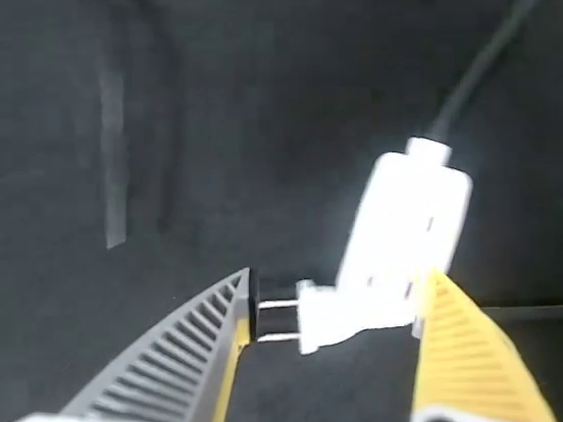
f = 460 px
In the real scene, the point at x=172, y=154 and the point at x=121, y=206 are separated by 1.1 inches, point to point.
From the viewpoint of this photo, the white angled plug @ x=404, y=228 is 5.4 inches away.
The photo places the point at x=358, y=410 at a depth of 7.0 inches.
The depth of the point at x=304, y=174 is 6.4 inches.
